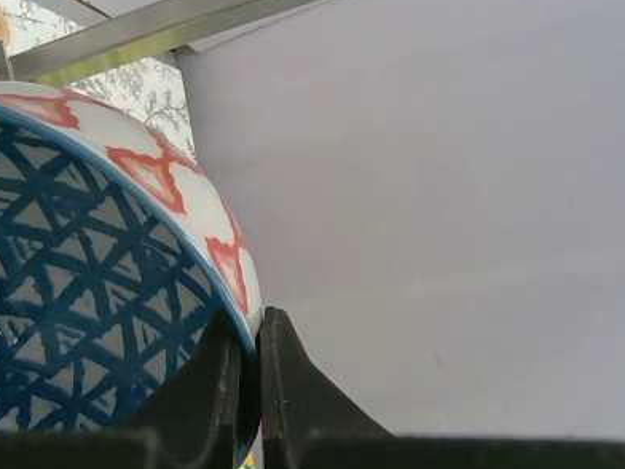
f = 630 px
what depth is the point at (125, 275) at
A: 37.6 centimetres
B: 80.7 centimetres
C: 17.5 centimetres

C

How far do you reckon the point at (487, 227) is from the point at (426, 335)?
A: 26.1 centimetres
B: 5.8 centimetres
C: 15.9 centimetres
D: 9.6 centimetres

D

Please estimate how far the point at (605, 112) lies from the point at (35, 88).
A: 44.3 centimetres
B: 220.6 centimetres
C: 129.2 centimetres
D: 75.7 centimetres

A

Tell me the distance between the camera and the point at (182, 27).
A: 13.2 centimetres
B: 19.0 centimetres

B

